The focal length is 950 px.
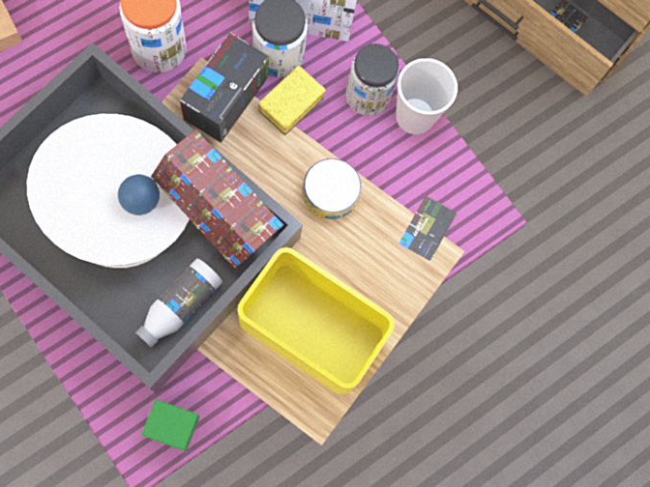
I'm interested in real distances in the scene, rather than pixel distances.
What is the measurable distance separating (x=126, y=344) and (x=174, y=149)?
28.6cm

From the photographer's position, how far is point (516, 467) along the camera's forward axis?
83.51 inches

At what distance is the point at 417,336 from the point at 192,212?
39.30 inches

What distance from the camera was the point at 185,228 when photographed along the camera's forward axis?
137.2cm

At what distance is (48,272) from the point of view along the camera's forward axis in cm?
134.2

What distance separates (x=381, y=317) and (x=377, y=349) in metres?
0.051

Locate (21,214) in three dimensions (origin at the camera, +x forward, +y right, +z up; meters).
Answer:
(1.361, -0.431, 0.042)

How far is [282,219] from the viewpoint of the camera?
1.310 metres

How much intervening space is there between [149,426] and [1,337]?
3.224 feet

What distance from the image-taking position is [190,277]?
51.40 inches

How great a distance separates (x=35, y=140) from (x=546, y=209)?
1309mm

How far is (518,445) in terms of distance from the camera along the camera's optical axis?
213.4 cm

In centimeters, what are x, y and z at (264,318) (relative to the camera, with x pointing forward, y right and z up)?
(134.6, -8.6, -10.6)

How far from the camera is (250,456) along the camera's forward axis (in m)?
2.088

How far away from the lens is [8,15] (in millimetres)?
1406

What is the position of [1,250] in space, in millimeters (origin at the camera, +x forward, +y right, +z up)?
(1273, -430, -10)

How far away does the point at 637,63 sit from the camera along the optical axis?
240.0 cm

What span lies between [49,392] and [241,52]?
1.058m
